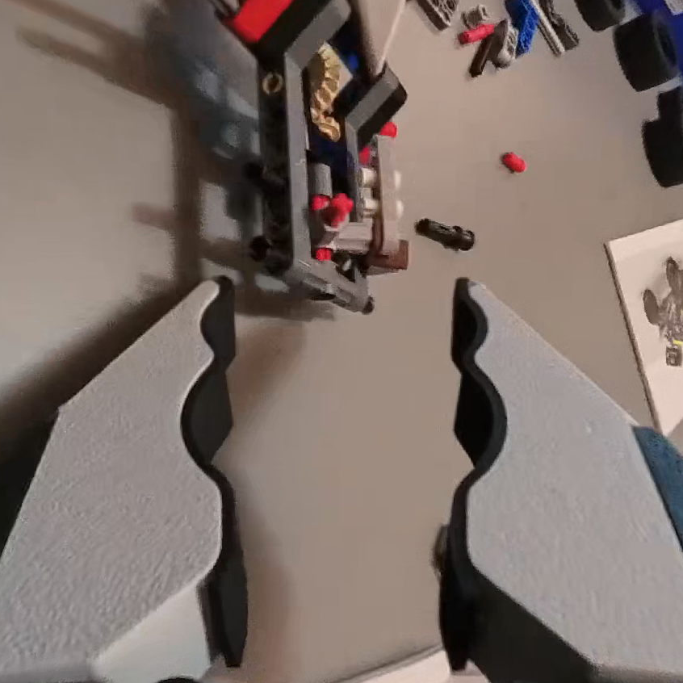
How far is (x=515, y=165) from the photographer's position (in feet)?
0.88

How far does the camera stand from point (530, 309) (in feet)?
0.86

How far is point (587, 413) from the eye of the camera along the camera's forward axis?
0.306 ft

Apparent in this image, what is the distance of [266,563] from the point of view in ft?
0.49

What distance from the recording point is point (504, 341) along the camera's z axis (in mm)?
110

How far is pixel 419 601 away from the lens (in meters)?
0.18

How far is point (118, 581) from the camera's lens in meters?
0.07
